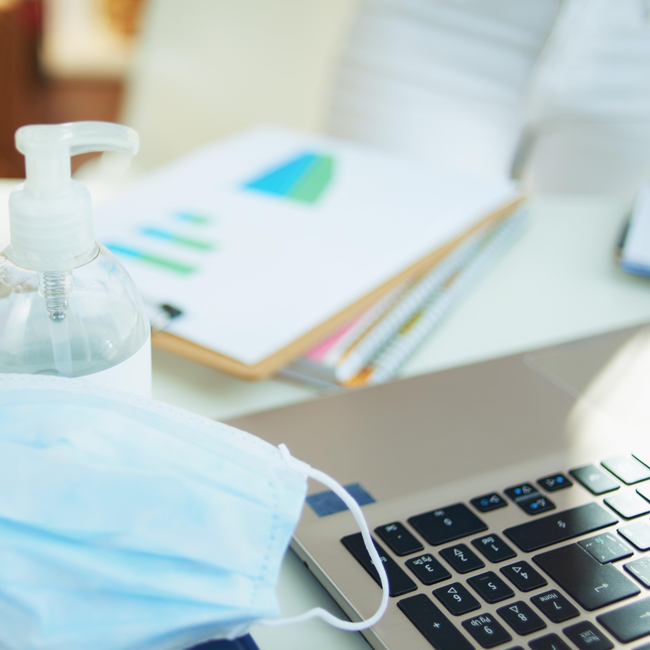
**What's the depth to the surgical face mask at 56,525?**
289 millimeters

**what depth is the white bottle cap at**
316 millimeters

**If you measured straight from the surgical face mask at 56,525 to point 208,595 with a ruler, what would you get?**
54 millimeters

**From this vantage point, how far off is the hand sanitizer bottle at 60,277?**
337 millimeters

